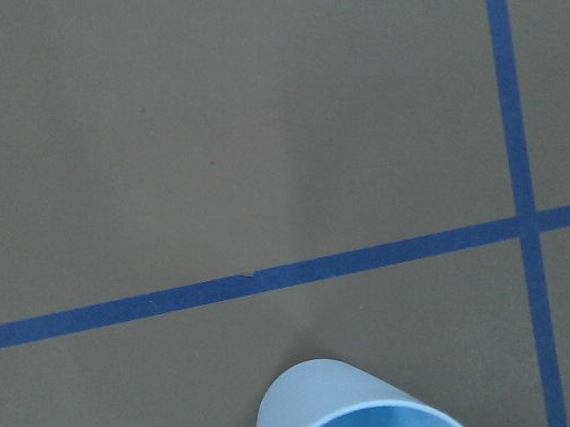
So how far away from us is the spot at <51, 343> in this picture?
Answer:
21.4 cm from the camera.
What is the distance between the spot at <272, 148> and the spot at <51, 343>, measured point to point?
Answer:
The distance is about 12.6 cm.
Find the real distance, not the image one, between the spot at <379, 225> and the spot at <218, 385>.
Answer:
10.2 cm
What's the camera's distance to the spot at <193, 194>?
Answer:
About 22.2 cm from the camera.
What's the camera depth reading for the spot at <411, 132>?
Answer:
It's roughly 23.8 cm from the lens.
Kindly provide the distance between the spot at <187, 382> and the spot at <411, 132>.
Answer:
Looks like 15.0 cm.
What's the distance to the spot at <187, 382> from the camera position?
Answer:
22.4 cm or so.
